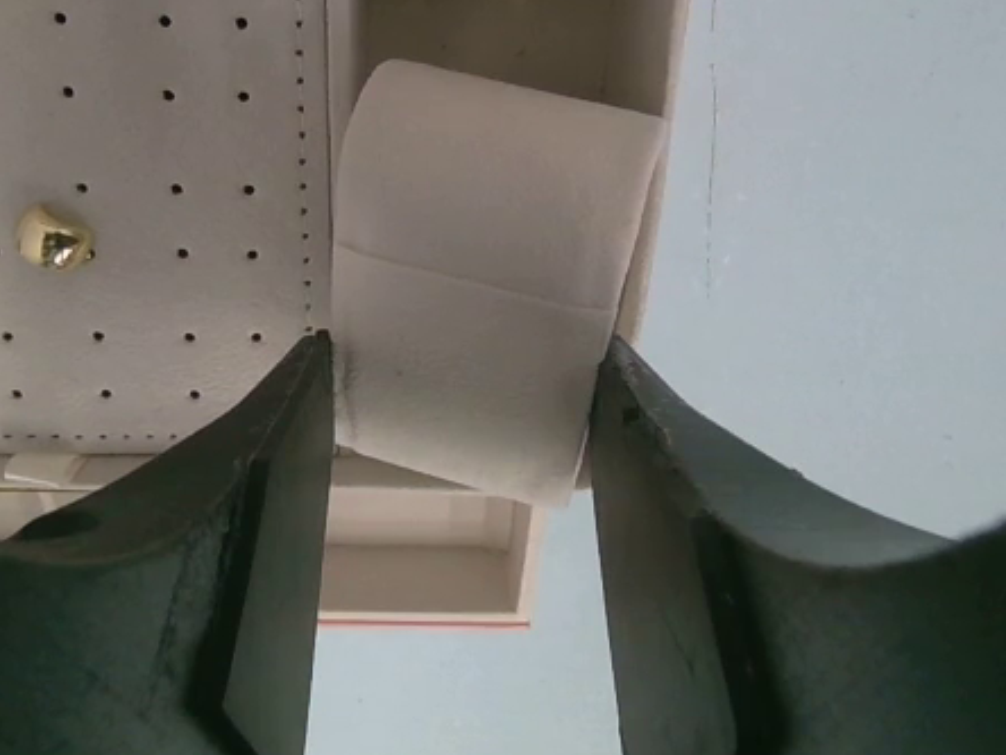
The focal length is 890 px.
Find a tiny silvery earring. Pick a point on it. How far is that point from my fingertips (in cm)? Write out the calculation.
Where the fingertips would meet: at (463, 357), depth ≈ 14.9 cm
Tiny silvery earring: at (50, 243), depth ≈ 15.2 cm
Ahead = object depth − fingertip depth = 15.2 − 14.9 = 0.3 cm
Right of the fingertips ≈ -7.1 cm
Down from the fingertips ≈ -1.9 cm
Total distance = √(ahead² + right² + down²) = √(0.3² + (-7.1)² + (-1.9)²) = 7.4 cm
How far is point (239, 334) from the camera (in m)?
0.16
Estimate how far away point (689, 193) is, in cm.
23.6
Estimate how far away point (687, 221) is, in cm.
23.9
